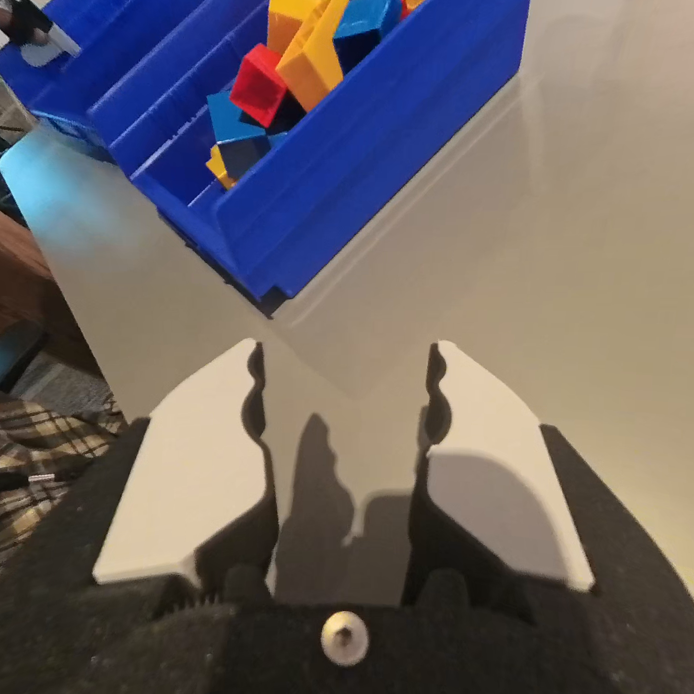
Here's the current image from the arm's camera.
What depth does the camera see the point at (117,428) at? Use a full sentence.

The range from the camera to the point at (117,428) is 39.9cm.

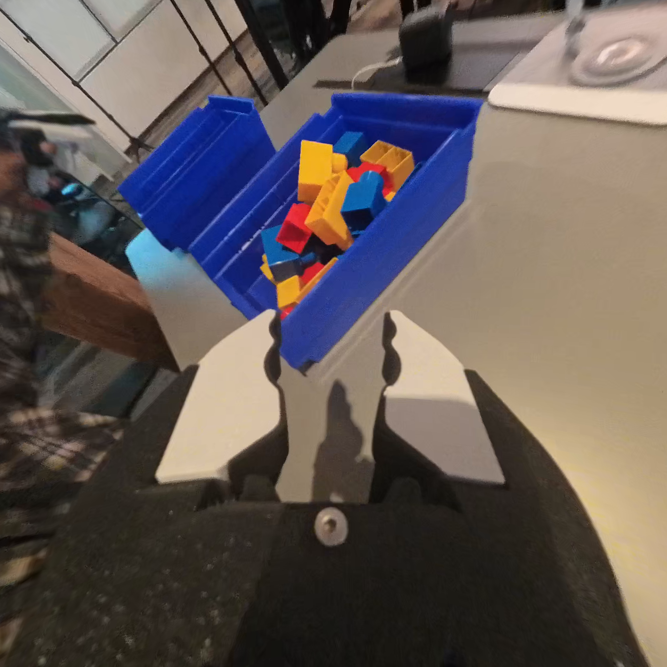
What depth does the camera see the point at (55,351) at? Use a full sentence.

The range from the camera to the point at (55,351) is 229.8cm.

